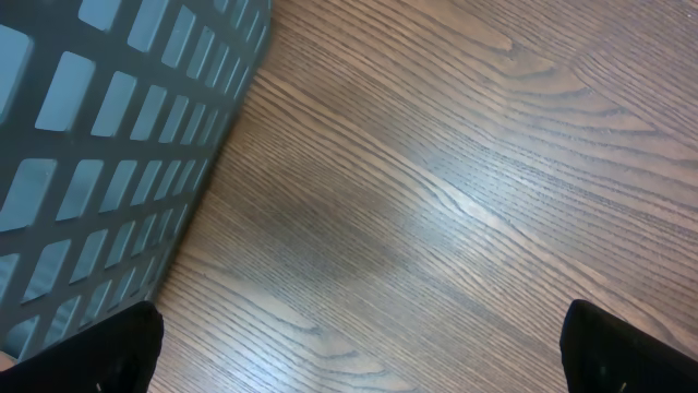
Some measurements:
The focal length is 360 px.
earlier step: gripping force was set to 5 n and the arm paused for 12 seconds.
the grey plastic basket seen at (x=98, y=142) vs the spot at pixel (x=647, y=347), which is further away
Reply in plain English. Seen from the camera, of the grey plastic basket seen at (x=98, y=142) and the spot at pixel (x=647, y=347) the further one is the grey plastic basket seen at (x=98, y=142).
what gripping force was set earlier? the gripping force was set to 5 n.
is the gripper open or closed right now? wide open
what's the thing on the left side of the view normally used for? it's normally used for holding or carrying things.
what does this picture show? a grey plastic basket with rectangular holes sits on a brown wood-grain surface, with two dark gripper tips at the bottom corners.
